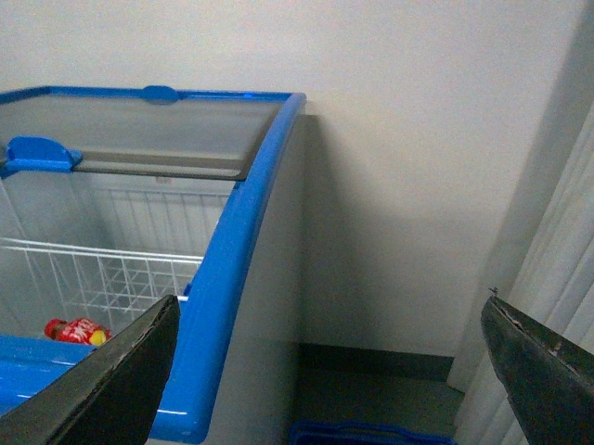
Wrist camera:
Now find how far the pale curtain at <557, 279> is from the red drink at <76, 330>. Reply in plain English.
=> The segment joining the red drink at <76, 330> and the pale curtain at <557, 279> has a length of 77.9cm.
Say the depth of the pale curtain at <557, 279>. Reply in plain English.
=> The pale curtain at <557, 279> appears at a camera distance of 55.7cm.
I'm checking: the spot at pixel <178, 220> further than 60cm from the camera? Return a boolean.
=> True
